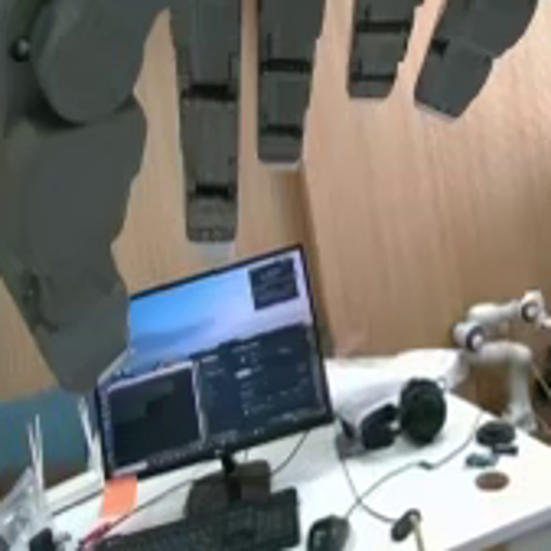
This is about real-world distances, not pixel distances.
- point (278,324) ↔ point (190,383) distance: 23.0 centimetres
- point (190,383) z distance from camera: 105.4 centimetres
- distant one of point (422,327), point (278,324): point (422,327)
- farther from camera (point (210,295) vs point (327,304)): point (327,304)
